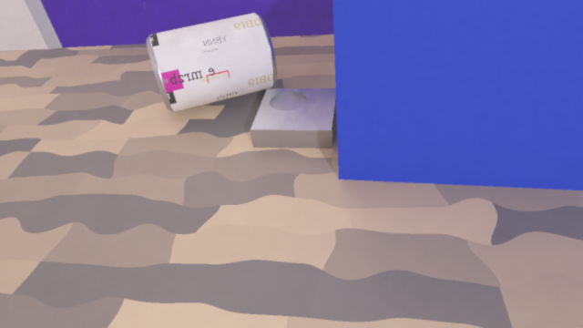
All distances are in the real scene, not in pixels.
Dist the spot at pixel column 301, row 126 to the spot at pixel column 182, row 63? 4.8 inches
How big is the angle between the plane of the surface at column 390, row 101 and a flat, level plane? 90 degrees
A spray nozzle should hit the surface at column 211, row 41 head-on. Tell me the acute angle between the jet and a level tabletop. 53 degrees
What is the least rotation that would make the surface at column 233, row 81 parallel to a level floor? 78 degrees
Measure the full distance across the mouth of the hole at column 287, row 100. 1.3 inches
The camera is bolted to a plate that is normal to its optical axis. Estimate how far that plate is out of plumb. 38 degrees
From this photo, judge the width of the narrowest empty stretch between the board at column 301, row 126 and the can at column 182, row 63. 0.4 inches
